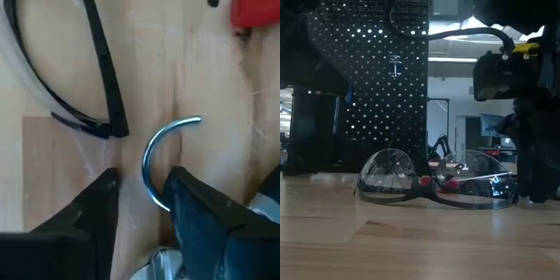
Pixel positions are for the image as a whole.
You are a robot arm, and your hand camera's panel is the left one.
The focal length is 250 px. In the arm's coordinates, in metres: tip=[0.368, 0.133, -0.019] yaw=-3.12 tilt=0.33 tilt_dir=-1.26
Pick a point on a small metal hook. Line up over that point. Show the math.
Small metal hook: at (147, 162)
Where the gripper would land: (141, 181)
Offset right in the picture ≈ 0.002 m
Offset up in the picture ≈ 0.010 m
Picture right, in the arm's axes = (cos(yaw), sin(yaw)) = (cos(-3.12), sin(-3.12)) = (-1.000, -0.022)
Picture up, in the arm's axes = (-sin(yaw), cos(yaw)) = (0.022, -1.000)
Move = offset right * picture right + offset up * picture up = 0.002 * (-1.000, -0.022) + 0.010 * (0.022, -1.000) = (-0.002, -0.010) m
Goal = tip + move = (0.368, 0.133) + (-0.002, -0.010) = (0.366, 0.123) m
Length of the move = sqrt((-0.002)^2 + (-0.010)^2) = 0.010 m
Already lined up (within 0.02 m)? 0.010 < 0.02, so yes
